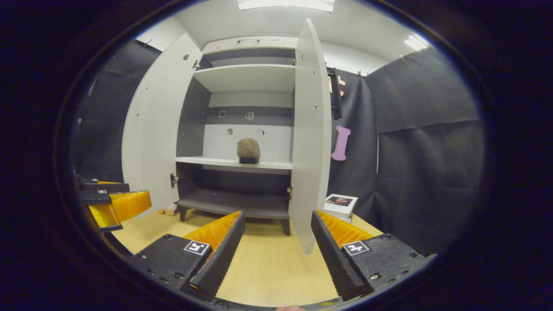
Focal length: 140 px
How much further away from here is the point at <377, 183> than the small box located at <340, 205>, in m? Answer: 0.326
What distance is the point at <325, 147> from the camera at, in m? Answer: 0.205
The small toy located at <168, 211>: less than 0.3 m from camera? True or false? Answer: False.
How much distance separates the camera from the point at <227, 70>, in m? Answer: 0.466
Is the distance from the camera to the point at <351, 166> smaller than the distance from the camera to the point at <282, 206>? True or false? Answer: False.
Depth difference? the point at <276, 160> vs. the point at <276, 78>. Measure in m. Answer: 0.172
